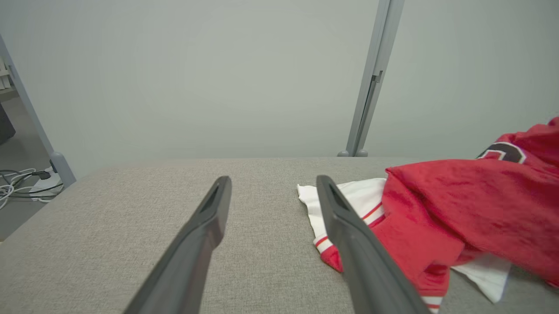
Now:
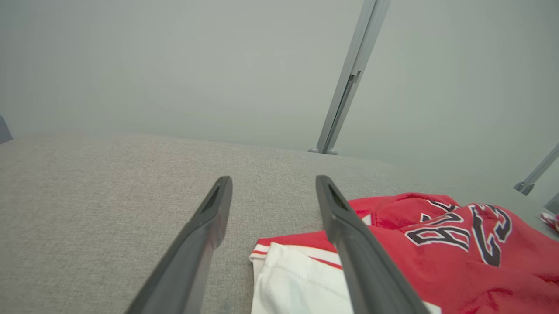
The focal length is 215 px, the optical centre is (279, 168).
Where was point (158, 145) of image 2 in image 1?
[208, 167]
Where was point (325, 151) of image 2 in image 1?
[354, 152]
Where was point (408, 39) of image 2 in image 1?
[428, 32]
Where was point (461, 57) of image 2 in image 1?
[486, 41]
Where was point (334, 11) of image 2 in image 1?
[350, 19]
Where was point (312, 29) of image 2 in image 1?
[331, 39]
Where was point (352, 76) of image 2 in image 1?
[374, 76]
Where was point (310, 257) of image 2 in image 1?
hidden
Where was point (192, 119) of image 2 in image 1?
[226, 137]
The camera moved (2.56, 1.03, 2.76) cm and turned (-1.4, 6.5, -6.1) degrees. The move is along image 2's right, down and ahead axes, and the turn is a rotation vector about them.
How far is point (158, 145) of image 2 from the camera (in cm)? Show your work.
Match in image 1: (208, 167)
Lens distortion: small
Without the rotation = (208, 167) rotated by (1.4, -6.5, 6.1) degrees = (181, 152)
Disparity in x = 181 - 158 = 23 px
Pixels from centre = 181 - 279 = -98 px
Depth = (focal length × move right - pixels from centre × move ahead) / disparity = (215 × 2.56 - (-98) × 2.76) / 23 = (550.4 - (-270.48)) / 23 = 820.88 / 23 = 35.7 cm
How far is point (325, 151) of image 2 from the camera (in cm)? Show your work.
Match in image 1: (354, 152)
Lens distortion: small
Without the rotation = (354, 152) rotated by (1.4, -6.5, 6.1) degrees = (329, 154)
Disparity in x = 329 - 325 = 4 px, too small to triangulate
Depth by eye ≈ 76.9 cm
